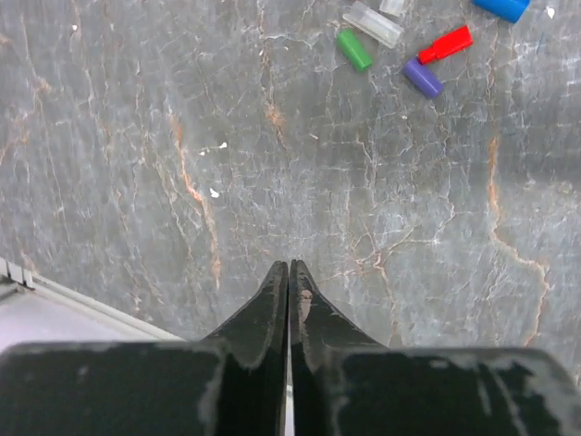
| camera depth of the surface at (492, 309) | 0.318 m |
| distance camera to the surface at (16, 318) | 0.545 m |
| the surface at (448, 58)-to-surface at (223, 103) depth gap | 0.072 m |
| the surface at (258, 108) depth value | 0.335 m |
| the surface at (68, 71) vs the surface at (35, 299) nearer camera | the surface at (68, 71) |
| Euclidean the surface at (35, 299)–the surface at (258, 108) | 0.457 m |
